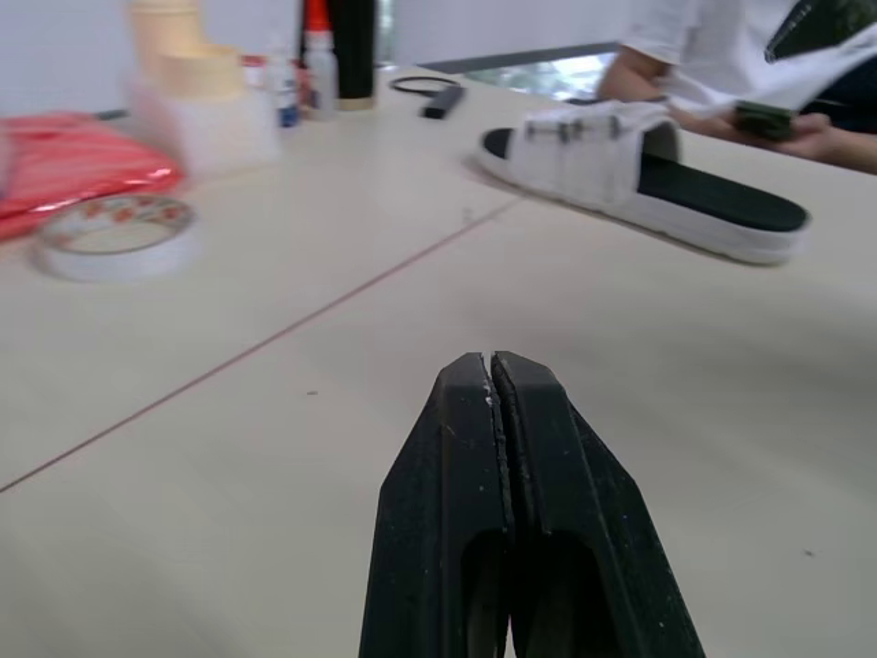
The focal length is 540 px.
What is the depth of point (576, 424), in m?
0.07
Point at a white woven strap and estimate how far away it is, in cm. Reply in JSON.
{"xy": [577, 156], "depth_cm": 37.9}
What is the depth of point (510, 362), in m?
0.09
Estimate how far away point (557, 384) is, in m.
0.08
